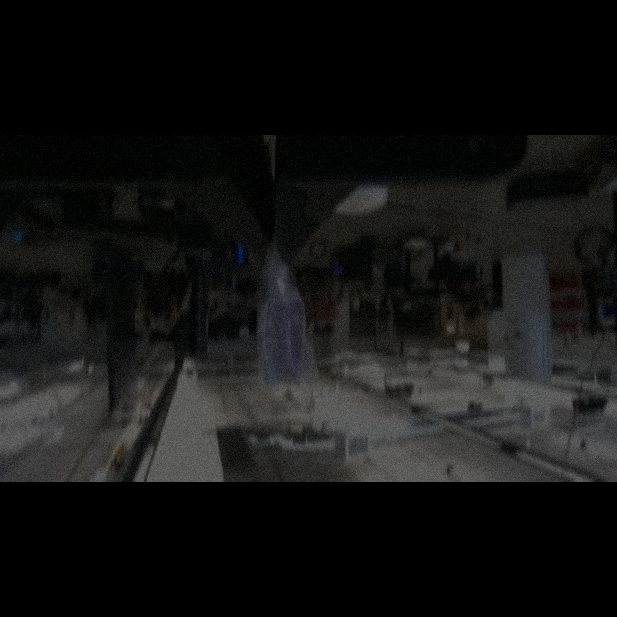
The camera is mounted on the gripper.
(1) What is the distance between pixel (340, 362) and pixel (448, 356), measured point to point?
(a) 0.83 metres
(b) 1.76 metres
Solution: (b) 1.76 metres
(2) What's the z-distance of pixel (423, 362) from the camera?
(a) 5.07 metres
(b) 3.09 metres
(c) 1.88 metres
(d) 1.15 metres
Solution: (a) 5.07 metres
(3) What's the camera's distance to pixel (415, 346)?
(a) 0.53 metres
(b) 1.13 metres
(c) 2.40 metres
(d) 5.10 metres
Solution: (d) 5.10 metres
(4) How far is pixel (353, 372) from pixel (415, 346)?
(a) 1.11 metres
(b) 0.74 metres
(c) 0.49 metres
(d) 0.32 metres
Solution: (a) 1.11 metres
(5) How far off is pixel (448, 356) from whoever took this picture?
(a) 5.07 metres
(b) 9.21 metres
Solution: (a) 5.07 metres
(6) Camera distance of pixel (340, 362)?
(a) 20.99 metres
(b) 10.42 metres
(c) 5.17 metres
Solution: (c) 5.17 metres
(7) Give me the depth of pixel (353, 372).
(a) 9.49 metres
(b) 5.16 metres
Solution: (b) 5.16 metres
